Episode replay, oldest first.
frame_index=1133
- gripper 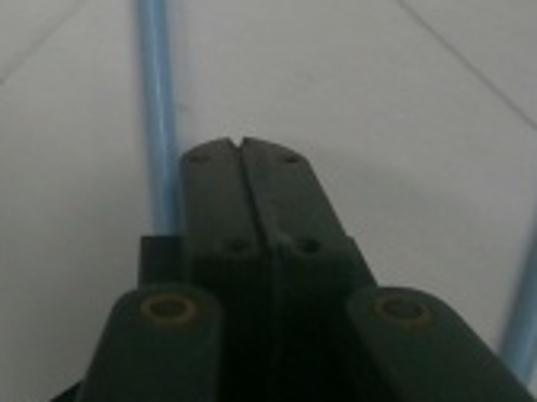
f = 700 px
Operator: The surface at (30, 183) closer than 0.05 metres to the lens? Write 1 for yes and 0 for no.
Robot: 0
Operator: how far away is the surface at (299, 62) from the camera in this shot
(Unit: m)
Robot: Around 0.116 metres.
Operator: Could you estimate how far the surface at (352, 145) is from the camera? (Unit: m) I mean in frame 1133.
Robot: The surface at (352, 145) sits about 0.115 metres away.
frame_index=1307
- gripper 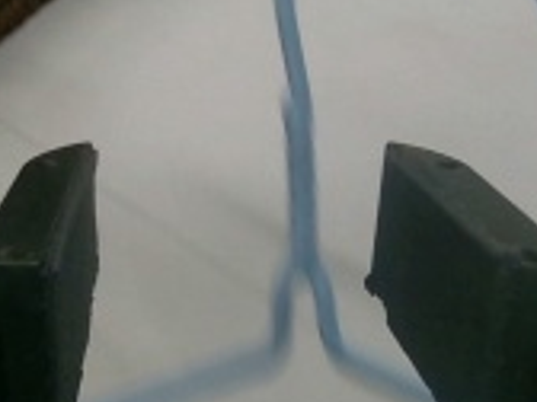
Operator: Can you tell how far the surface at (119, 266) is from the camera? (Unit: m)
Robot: 0.238 metres, roughly.
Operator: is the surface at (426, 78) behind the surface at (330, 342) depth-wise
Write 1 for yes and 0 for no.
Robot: 1
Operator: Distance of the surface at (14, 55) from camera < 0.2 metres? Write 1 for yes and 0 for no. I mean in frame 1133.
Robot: 1
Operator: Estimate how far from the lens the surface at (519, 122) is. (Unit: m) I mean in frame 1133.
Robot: Estimated at 0.117 metres.
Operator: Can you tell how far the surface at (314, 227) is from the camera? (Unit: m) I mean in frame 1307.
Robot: 0.235 metres.
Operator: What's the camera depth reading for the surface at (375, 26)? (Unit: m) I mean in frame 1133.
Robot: Roughly 0.117 metres.
